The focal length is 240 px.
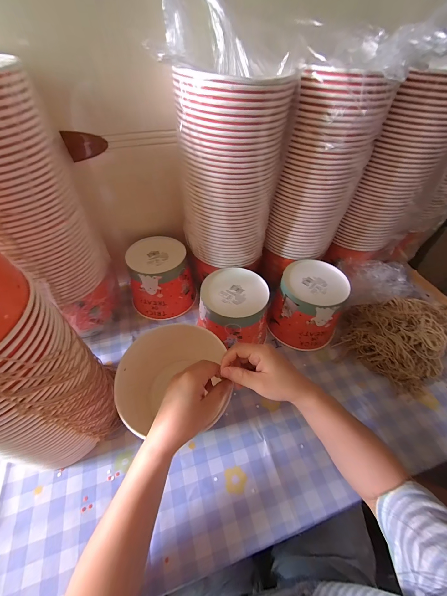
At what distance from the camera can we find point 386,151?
1.380 ft

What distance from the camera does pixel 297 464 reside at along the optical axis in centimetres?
39.4

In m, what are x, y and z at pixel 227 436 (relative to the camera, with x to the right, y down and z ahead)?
(0.007, 0.240, 0.416)

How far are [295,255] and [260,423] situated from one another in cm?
34.4

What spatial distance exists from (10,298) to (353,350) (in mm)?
568

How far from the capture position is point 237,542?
0.334m

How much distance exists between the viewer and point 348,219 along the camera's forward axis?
1.706 ft

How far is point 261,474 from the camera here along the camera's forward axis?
0.385 meters

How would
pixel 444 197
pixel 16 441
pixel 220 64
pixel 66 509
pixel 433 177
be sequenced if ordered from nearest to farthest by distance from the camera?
pixel 16 441 → pixel 220 64 → pixel 66 509 → pixel 433 177 → pixel 444 197

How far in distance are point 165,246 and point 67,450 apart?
41.0cm

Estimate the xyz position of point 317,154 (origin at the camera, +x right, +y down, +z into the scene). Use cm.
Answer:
(14.6, -22.3, 37.3)

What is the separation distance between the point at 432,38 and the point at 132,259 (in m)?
0.533

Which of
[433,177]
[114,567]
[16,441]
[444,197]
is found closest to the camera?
[114,567]

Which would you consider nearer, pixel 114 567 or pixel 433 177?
pixel 114 567

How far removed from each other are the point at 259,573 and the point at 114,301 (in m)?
0.589

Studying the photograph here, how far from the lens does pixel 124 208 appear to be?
0.763 m

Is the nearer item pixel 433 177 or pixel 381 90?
pixel 381 90

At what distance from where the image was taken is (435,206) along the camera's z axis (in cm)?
53.7

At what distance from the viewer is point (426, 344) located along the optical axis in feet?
1.603

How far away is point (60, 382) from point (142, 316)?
0.969 feet

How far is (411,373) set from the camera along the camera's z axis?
0.478m

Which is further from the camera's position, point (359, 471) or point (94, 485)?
point (94, 485)

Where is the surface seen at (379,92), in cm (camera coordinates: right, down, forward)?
(20.7, -27.2, 31.9)
